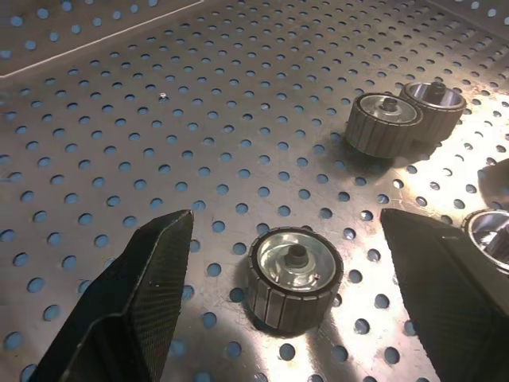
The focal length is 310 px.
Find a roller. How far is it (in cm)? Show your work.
Position in the image: (294, 278)
Edge pixels: (287, 337), (300, 228)
Apparent span = √((300 − 287)² + (337 − 228)²) = 110 px
Real span ≈ 4.4 cm
Depth = focal length × real span / apparent span = 310 × 4.4 / 110 = 12.4 cm
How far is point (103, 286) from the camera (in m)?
0.064
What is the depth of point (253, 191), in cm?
16.3
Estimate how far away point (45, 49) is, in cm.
20.5
